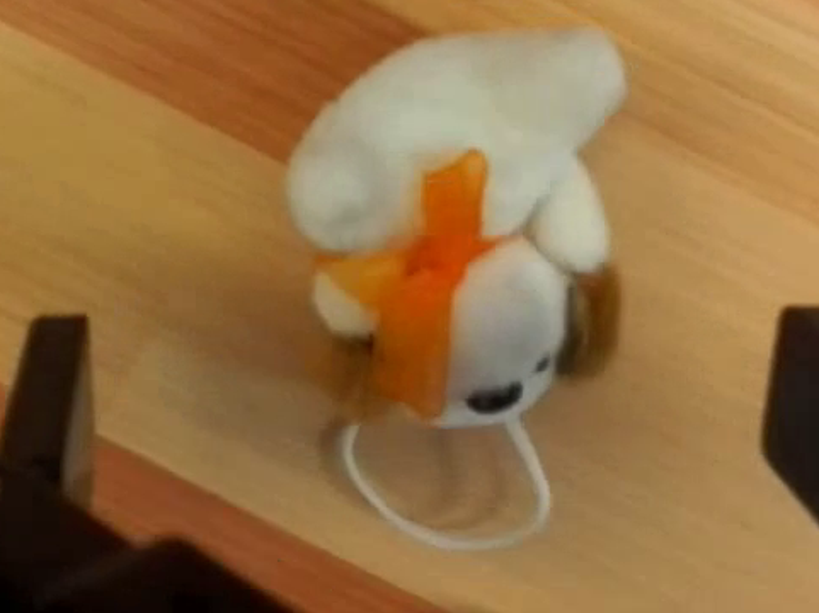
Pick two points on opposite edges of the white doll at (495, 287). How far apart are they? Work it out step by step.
Physical span ≈ 5.8 cm
Edge pixels: (313, 278), (613, 293)
Span in the image = sqrt((613 - 313)^2 + (293 - 278)^2) = 300 px
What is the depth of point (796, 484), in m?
0.154
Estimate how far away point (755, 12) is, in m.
0.221
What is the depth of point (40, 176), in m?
0.237
